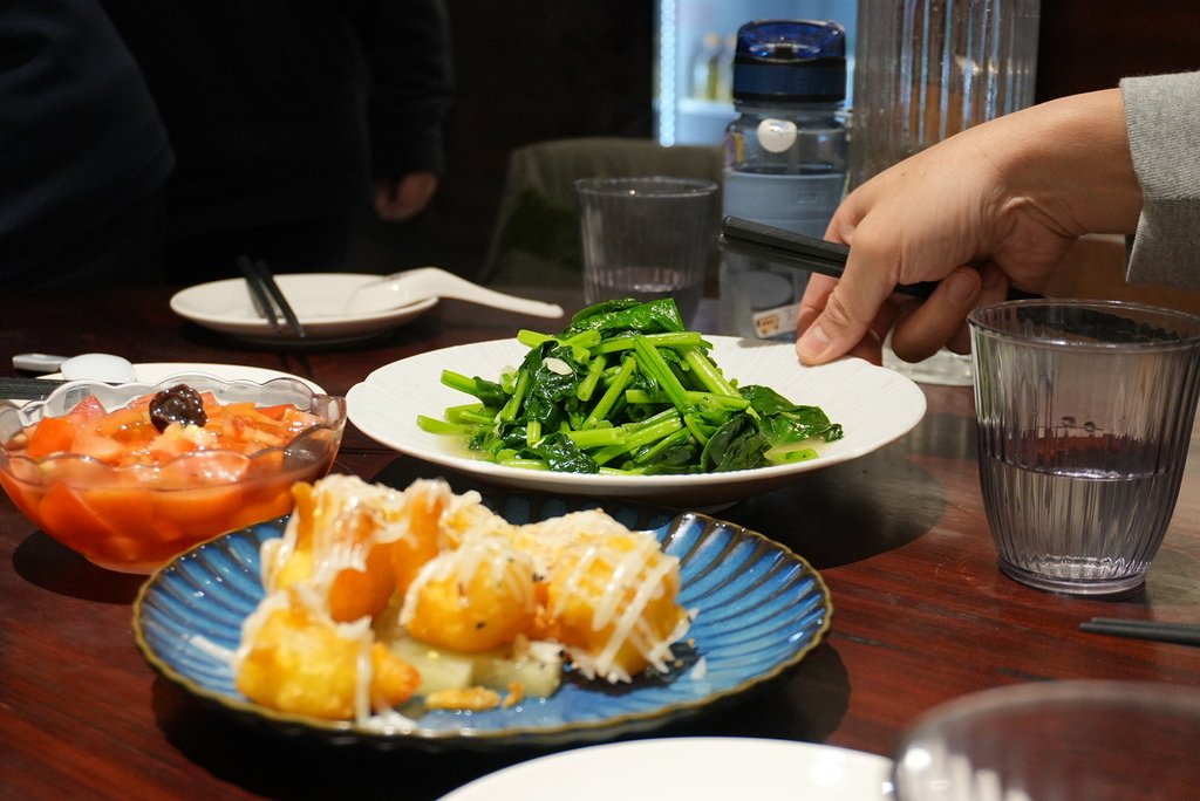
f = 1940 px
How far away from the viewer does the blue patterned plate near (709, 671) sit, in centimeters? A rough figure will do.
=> 62
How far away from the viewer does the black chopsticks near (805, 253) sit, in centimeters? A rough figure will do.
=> 90
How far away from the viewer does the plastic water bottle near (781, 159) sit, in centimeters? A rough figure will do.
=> 103
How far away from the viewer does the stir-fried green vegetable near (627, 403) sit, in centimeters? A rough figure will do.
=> 82
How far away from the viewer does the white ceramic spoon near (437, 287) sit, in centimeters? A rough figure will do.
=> 112
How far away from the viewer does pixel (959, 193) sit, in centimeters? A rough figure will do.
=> 88
